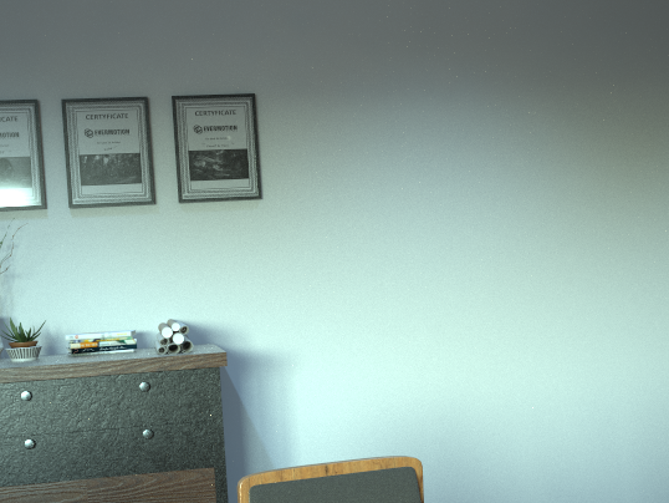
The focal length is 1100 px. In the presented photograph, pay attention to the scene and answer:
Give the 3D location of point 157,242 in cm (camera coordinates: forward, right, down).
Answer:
(504, -81, -4)

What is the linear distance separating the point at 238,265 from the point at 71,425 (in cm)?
121

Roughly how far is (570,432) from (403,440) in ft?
2.77

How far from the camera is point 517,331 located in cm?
534

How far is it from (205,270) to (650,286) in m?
2.21

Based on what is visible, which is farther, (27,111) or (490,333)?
(490,333)

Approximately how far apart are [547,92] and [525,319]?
1.11 meters

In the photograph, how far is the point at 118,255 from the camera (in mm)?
5014

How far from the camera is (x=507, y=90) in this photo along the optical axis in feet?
17.6

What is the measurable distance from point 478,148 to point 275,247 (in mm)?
1093

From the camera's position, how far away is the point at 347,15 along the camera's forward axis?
5.24m

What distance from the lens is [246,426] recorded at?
16.7 feet

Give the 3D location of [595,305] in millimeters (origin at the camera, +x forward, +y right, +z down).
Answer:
(5417, 1285, 267)

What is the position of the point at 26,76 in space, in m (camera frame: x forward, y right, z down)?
(4.97, -1.37, -0.78)

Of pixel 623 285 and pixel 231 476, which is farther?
pixel 623 285

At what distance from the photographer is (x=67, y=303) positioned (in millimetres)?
4964

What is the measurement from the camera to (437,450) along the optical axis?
5.25 m

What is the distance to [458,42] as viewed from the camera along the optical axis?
534 cm

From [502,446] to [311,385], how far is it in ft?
3.26

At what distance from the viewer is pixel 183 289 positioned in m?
5.06
